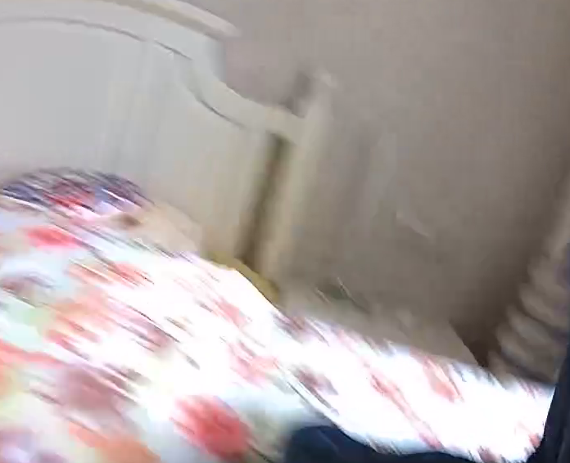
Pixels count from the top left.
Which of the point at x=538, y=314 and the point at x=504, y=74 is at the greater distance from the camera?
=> The point at x=504, y=74 sits farther back.
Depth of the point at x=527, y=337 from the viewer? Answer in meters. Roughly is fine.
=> About 1.1 m.
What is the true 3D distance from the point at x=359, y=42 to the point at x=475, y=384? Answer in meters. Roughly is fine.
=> Straight line: 0.9 m.
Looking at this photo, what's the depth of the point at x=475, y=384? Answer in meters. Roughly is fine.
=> Somewhere near 0.7 m.
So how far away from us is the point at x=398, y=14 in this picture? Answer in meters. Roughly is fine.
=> I'd say 1.2 m.
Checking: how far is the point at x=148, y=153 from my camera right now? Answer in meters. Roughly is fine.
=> Somewhere near 1.2 m.
